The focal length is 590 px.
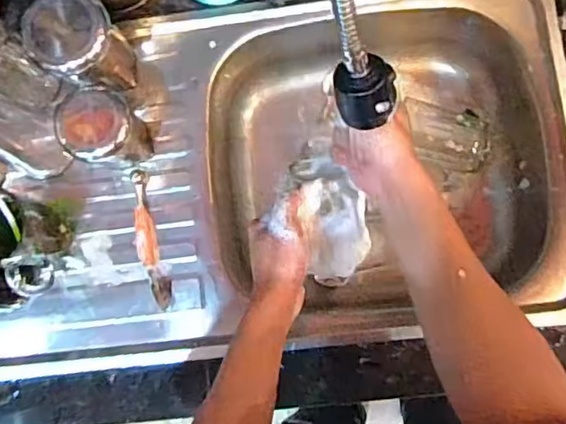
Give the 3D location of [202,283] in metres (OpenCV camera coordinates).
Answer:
(-0.088, 0.078, 0.650)

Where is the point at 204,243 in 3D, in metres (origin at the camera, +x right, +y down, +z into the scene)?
(-0.088, 0.036, 0.662)

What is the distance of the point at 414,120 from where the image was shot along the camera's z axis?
74.2cm

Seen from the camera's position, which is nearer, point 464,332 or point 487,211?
point 464,332

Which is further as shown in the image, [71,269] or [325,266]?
[71,269]

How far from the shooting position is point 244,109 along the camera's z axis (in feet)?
2.541

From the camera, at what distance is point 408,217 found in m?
0.507

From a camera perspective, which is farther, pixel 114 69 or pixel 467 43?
pixel 467 43

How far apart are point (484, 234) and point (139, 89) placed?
1.512 ft

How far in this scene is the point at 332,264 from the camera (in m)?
0.610

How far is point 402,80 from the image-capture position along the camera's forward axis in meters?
0.773

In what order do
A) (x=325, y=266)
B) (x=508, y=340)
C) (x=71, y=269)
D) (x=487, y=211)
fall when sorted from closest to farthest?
(x=508, y=340) < (x=325, y=266) < (x=71, y=269) < (x=487, y=211)

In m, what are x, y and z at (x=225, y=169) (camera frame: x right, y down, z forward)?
(-0.072, -0.054, 0.743)

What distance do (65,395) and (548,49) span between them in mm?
651

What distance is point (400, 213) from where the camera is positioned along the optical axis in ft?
1.688

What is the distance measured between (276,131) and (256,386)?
1.275ft

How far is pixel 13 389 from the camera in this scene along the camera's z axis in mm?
655

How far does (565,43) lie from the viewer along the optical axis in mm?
646

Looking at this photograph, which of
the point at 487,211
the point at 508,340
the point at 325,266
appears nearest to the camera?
the point at 508,340

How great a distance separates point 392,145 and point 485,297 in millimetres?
149

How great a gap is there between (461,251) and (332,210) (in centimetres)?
15.2

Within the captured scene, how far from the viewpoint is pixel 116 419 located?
645 mm

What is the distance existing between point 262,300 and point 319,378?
0.170 metres
